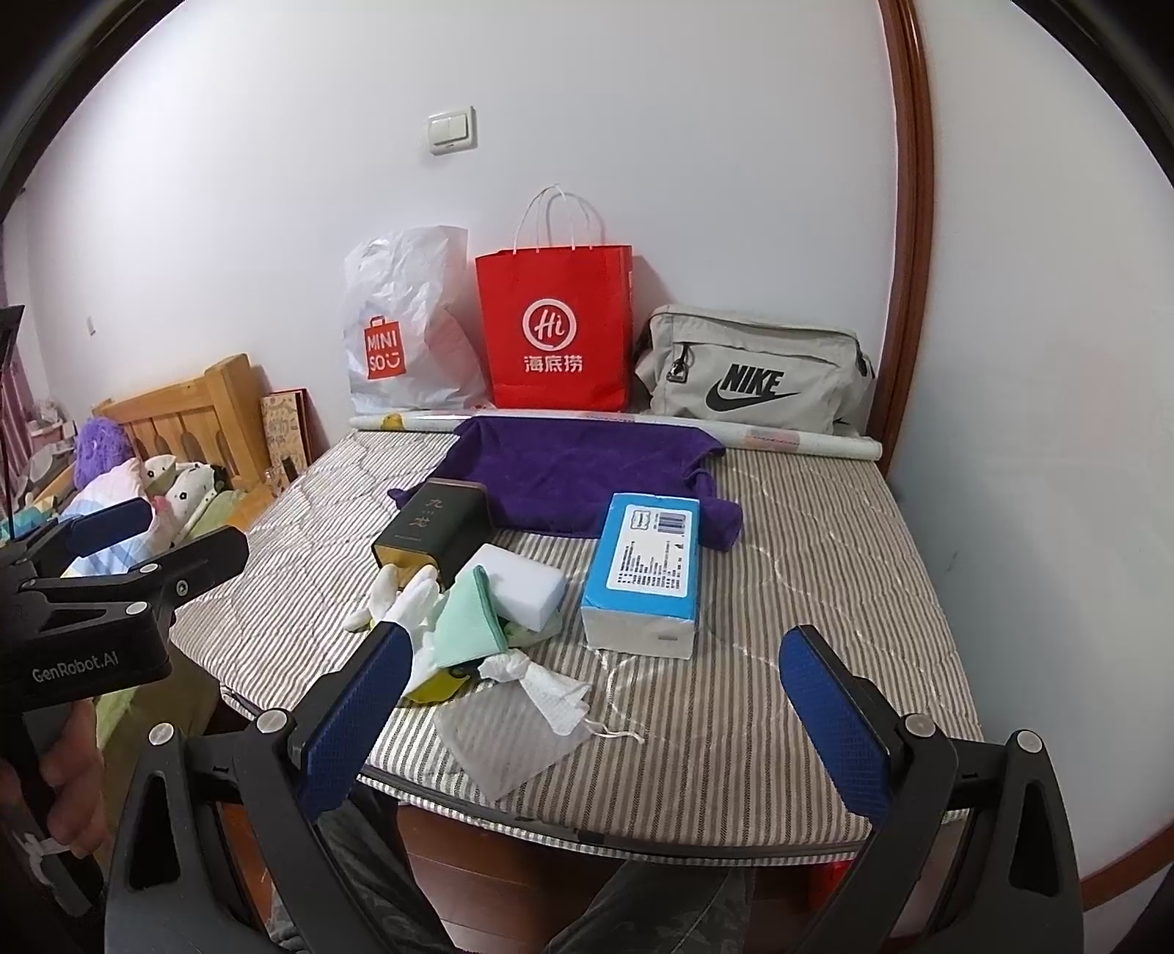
1. Jaw opening for the blue tissue pack (centimeters)? Return JSON.
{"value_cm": 9.0}
2. Which is farther away in this picture, the purple cloth at <548, 475> or the blue tissue pack? Return JSON.
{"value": "purple cloth"}
3. what is distance between the purple cloth at <548, 475> and the blue tissue pack at <642, 584>
In centimeters, please. Return JSON.
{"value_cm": 27.5}
